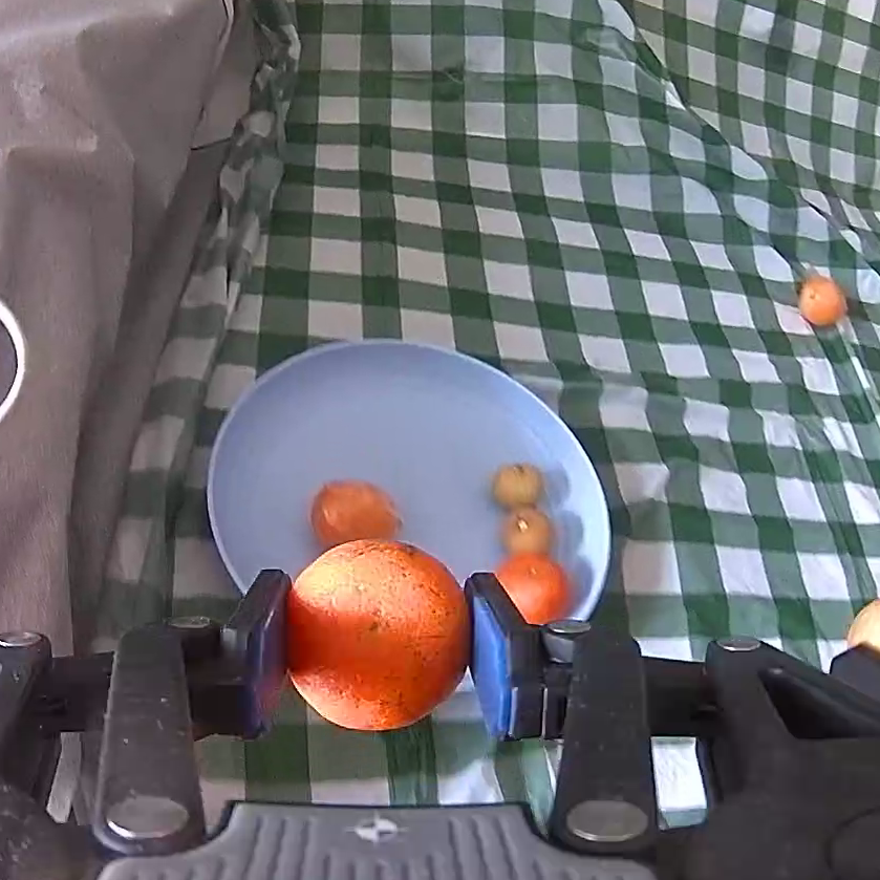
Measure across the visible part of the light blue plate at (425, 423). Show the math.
Actual size: about 19.6 cm
Edge pixels: (212, 455), (601, 490)
Size in the image = sqrt((601 - 212)^2 + (490 - 455)^2) = 391 px
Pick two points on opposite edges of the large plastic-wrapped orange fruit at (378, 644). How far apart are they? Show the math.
Actual size: about 3.3 cm
Edge pixels: (378, 540), (378, 730)
Size in the image = 730 - 540 = 190 px
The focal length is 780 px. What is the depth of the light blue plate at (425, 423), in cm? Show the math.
Depth = focal length * actual size / size in the image = 780 * 19.6 / 391 = 39.1 cm
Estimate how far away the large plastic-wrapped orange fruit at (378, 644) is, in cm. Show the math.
Depth = focal length * actual size / size in the image = 780 * 3.3 / 190 = 13.5 cm
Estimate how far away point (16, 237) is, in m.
0.28
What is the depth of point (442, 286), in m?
0.51
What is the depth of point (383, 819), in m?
0.06
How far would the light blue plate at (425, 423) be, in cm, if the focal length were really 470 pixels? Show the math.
Depth = focal length * actual size / size in the image = 470 * 19.6 / 391 = 23.6 cm
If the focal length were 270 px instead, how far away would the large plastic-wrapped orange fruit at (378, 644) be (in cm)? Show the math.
Depth = focal length * actual size / size in the image = 270 * 3.3 / 190 = 4.7 cm
